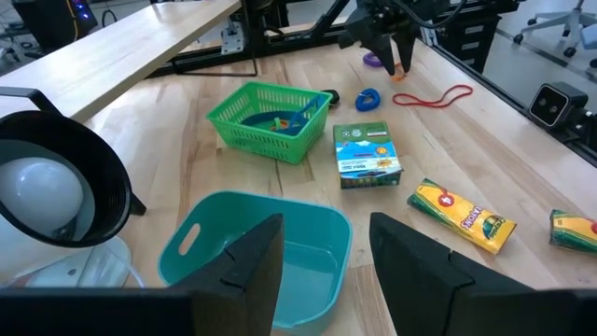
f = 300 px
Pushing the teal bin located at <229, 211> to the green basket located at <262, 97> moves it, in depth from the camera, farther
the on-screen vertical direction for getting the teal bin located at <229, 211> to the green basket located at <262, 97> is up
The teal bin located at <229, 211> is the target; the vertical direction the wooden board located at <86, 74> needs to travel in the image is down.
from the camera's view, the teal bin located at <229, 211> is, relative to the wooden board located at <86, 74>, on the right.
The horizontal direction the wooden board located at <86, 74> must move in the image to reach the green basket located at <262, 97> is right.
